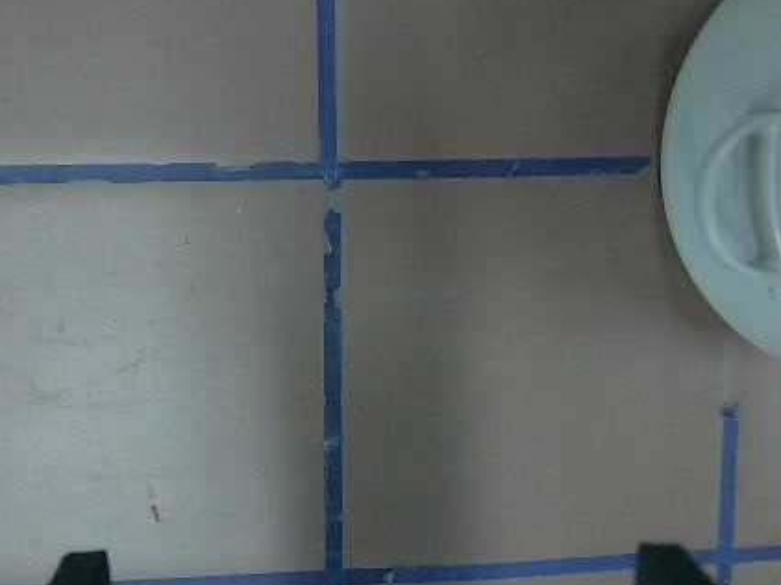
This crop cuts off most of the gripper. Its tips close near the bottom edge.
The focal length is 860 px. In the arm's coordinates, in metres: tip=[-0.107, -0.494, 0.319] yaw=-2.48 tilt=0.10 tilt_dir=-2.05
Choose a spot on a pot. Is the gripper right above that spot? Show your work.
Pot: pixel (739, 239)
Spot straight below the gripper: (275, 322)
Offset right in the image ≈ 0.205 m
Offset up in the image ≈ 0.045 m
Image right, in the arm's axes = (cos(yaw), sin(yaw)) = (cos(-2.48), sin(-2.48)) = (-0.789, -0.614)
Image up, in the arm's axes = (-sin(yaw), cos(yaw)) = (0.614, -0.789)
Move = offset right × image right + offset up × image up = 0.205 × (-0.789, -0.614) + 0.045 × (0.614, -0.789) = (-0.134, -0.161) m
Target = tip + move = (-0.107, -0.494) + (-0.134, -0.161) = (-0.241, -0.655) m
Length of the move = √((-0.134)² + (-0.161)²) = 0.209 m
Lined up (within 0.02 m)? 0.209 ≥ 0.02, so no
